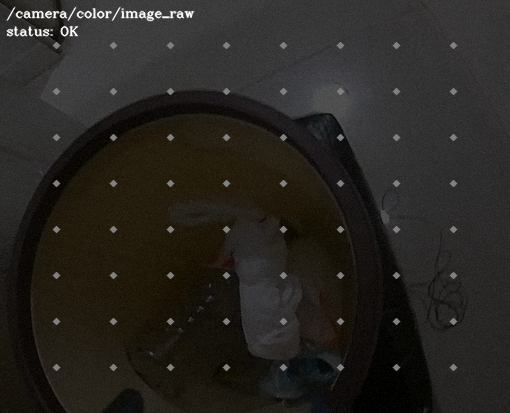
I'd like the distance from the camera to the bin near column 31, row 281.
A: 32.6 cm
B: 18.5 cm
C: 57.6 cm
A
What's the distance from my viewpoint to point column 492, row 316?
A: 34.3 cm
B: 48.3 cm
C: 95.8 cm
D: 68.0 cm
D
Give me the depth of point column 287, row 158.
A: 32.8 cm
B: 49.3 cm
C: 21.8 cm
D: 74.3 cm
A
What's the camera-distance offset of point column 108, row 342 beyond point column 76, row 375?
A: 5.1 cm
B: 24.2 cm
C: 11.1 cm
A
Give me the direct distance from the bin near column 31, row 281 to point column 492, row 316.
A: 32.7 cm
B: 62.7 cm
B
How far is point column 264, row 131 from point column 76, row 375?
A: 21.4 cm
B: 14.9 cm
A
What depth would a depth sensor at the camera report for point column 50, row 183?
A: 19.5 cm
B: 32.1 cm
B
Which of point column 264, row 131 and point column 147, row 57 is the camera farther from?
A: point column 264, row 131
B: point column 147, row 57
B
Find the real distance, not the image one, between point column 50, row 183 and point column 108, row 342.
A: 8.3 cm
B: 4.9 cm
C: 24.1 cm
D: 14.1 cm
D
